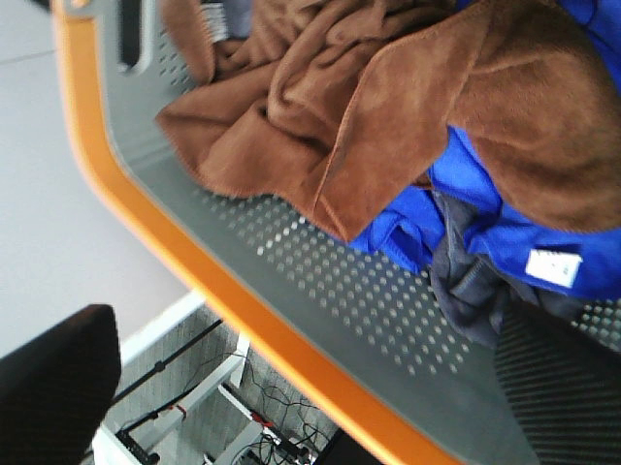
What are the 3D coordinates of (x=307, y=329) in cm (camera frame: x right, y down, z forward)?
(-0.1, 8.0, 32.3)

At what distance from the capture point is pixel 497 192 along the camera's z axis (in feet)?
1.006

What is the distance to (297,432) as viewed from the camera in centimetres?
246.4

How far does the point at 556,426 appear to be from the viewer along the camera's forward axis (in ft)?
0.321

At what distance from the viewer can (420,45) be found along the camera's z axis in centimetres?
26.1

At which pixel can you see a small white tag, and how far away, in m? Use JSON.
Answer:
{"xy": [553, 266], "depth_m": 0.293}

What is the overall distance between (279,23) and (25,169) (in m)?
0.305

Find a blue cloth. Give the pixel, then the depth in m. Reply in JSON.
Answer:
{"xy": [465, 194], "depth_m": 0.325}

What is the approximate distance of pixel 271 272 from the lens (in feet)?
1.152

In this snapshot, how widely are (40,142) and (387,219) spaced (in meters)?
0.366

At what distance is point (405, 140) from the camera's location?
0.313m

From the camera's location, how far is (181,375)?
115.02 inches

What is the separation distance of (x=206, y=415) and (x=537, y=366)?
10.291ft

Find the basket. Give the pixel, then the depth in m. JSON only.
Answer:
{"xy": [320, 290], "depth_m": 0.351}

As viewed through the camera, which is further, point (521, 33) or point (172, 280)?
point (172, 280)

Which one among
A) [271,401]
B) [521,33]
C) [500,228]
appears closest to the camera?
[521,33]

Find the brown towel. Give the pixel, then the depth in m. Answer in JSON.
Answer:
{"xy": [388, 106], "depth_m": 0.295}

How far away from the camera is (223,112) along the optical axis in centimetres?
36.8

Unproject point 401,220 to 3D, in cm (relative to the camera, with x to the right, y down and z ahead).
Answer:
(7.3, 0.7, 37.9)

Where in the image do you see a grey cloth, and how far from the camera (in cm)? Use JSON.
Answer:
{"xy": [465, 282], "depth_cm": 34.8}

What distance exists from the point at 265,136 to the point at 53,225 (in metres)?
0.225

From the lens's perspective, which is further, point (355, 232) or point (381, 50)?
point (355, 232)
